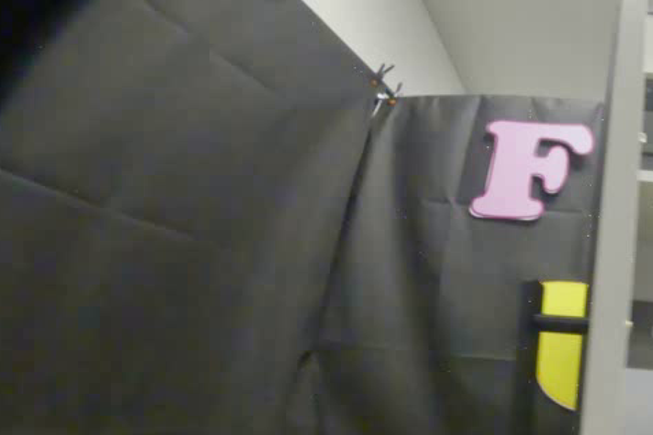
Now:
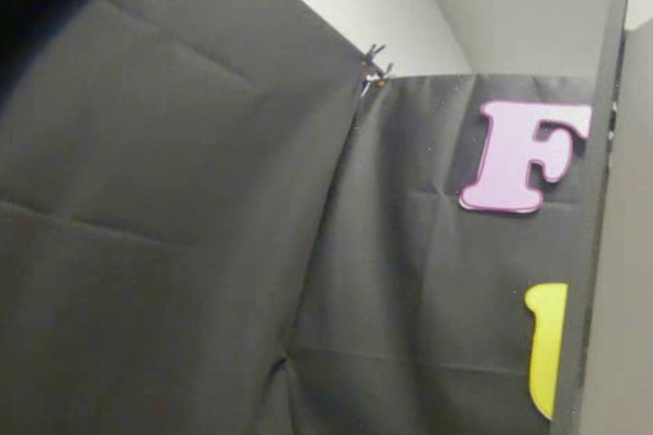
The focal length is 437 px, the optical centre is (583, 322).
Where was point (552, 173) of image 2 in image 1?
[551, 185]
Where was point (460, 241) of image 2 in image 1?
[471, 245]
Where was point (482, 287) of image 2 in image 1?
[492, 286]
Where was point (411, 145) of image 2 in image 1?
[423, 159]
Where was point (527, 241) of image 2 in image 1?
[531, 245]
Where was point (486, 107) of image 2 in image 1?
[491, 126]
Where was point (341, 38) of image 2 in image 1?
[356, 58]
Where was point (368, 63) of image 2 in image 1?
[379, 82]
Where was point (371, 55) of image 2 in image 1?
[381, 75]
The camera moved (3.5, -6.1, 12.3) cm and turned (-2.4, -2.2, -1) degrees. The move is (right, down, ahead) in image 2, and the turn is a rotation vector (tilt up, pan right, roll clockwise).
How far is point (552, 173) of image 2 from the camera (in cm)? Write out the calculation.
Match in image 1: (551, 185)
Lens distortion: too large to triangulate
Depth by eye ≈ 91.5 cm
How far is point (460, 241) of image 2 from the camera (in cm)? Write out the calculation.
Match in image 1: (471, 245)
Lens distortion: too large to triangulate
Depth by eye ≈ 88.3 cm
